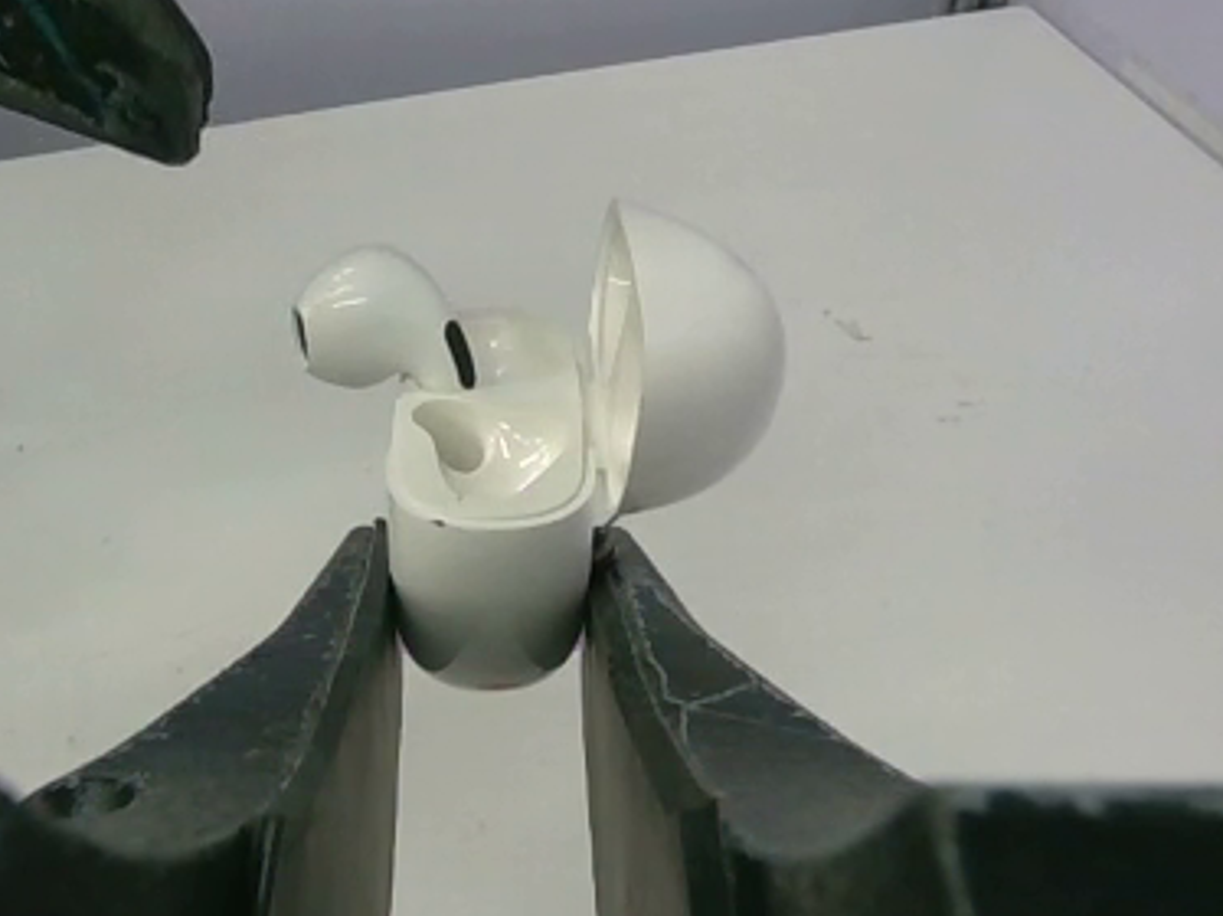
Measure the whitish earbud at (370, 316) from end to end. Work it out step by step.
Real size: about 1.8 cm
Endpoints: (295, 314), (455, 320)
Apparent size = sqrt((455 - 295)^2 + (320 - 314)^2) = 160 px
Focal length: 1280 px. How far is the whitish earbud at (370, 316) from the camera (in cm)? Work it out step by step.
Depth = focal length * real size / apparent size = 1280 * 1.8 / 160 = 14.4 cm
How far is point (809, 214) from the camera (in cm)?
67.5
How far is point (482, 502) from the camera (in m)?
0.119
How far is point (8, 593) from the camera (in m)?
0.499
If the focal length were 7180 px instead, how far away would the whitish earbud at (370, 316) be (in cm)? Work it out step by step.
Depth = focal length * real size / apparent size = 7180 * 1.8 / 160 = 80.8 cm
